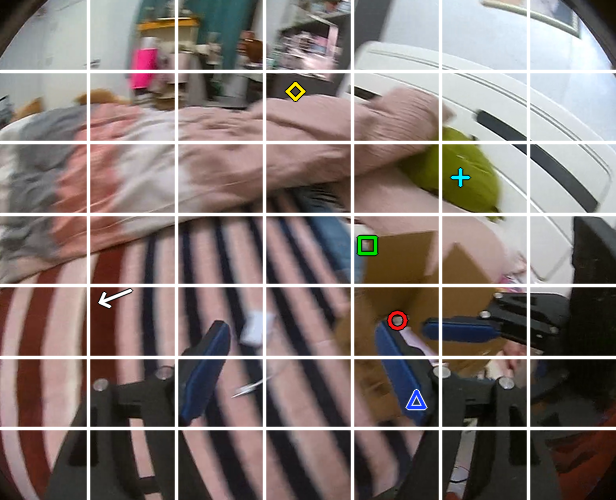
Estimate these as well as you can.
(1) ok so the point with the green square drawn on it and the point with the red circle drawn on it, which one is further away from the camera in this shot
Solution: The point with the red circle drawn on it
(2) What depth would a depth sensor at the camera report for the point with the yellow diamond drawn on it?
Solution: 46.7 in
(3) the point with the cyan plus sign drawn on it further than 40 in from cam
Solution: No
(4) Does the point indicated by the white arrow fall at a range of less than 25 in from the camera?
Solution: Yes
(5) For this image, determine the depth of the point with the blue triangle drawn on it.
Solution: 2.6 in
